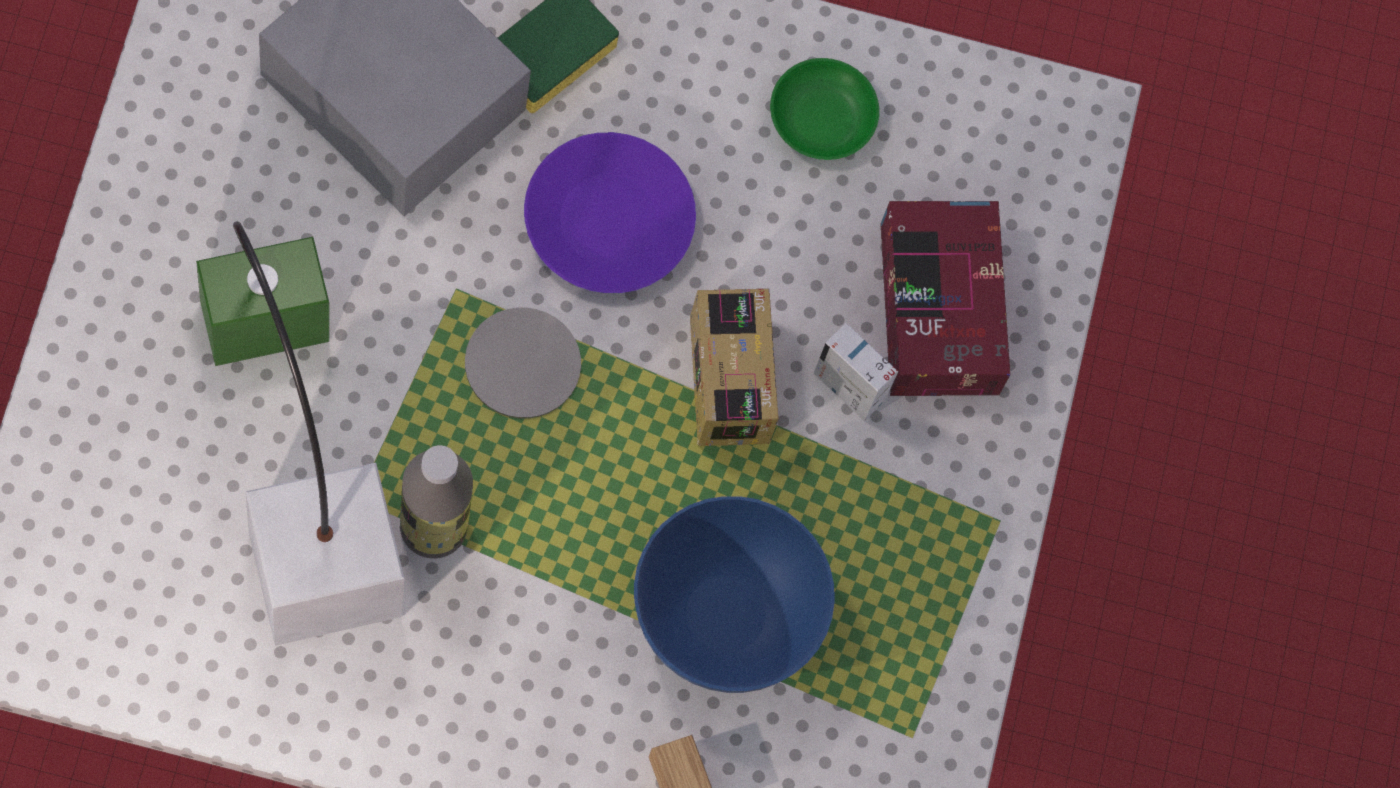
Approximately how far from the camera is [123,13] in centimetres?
422.2

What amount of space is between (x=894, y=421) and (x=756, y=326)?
165 mm

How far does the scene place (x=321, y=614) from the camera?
10.225 feet

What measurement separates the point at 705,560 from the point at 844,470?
6.13 inches

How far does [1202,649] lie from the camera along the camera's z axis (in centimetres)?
410.6

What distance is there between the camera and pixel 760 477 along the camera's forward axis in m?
3.270

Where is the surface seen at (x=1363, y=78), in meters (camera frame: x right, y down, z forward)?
(0.791, -0.376, 4.349)

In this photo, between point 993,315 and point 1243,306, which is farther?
point 1243,306

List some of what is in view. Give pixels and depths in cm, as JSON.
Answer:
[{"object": "box", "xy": [945, 298], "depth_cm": 327.7}, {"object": "coaster", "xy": [522, 363], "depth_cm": 327.8}]

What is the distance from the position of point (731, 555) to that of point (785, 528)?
0.206 ft

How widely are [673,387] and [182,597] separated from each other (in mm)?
477

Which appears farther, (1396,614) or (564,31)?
(1396,614)

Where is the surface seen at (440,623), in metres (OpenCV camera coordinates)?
(-0.228, 0.201, 3.200)

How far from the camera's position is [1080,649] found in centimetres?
409.2

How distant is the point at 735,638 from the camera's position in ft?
10.553

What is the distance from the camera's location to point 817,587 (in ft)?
10.482

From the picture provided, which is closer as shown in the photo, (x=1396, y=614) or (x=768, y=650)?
(x=768, y=650)

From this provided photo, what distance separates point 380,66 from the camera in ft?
10.689
